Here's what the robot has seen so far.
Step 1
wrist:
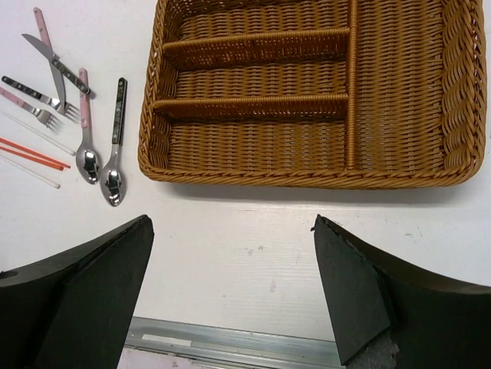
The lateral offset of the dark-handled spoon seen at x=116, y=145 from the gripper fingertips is 20.4 cm to the left.
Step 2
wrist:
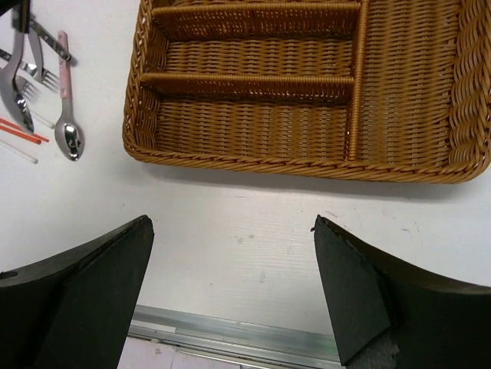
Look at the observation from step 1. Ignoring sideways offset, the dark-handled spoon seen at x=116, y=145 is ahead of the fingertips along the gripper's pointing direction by 27.5 cm.
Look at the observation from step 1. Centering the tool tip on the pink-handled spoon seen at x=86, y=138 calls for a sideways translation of 26.3 cm to the left.
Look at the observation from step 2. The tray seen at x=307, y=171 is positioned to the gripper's right.
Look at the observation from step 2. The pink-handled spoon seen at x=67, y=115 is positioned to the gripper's left.
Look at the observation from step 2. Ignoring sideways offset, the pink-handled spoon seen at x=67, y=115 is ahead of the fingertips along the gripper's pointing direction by 29.3 cm.
